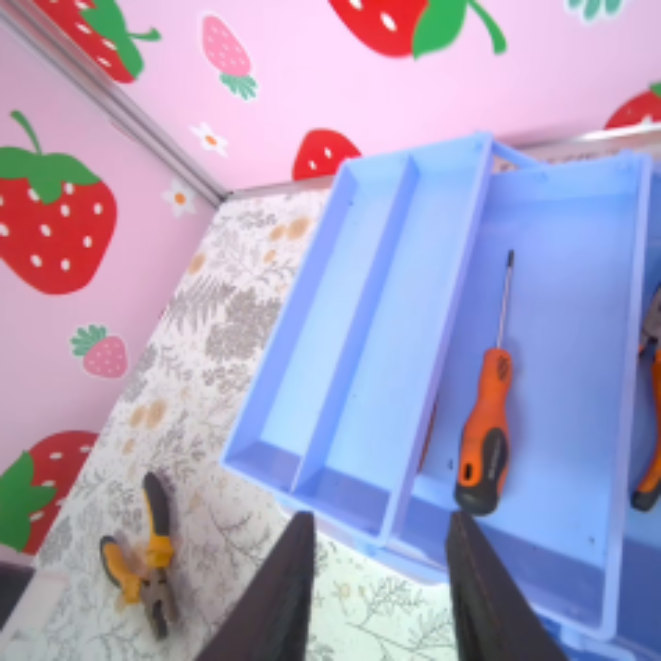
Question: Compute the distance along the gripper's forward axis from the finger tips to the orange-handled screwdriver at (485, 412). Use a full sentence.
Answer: For the fingertips to be even with the orange-handled screwdriver at (485, 412), the arm must advance 9.5 cm.

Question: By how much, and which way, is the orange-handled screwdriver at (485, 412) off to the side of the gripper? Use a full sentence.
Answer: The side-to-side move that centers the gripper on the orange-handled screwdriver at (485, 412) is 5.8 cm right.

